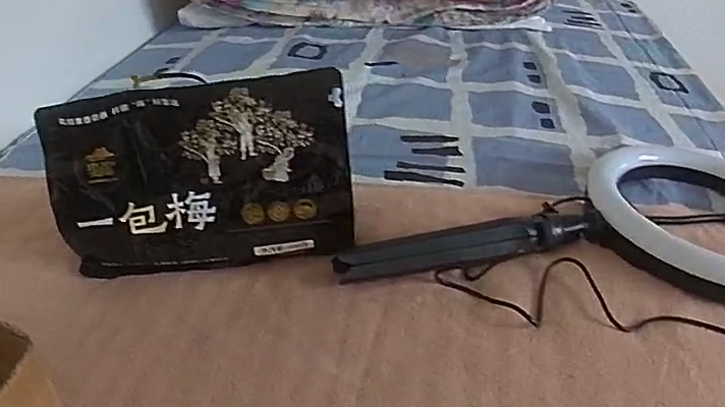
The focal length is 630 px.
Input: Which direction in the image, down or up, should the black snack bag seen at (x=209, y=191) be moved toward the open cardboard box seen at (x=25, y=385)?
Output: Down
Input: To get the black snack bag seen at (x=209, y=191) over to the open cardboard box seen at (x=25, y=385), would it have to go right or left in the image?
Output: Left
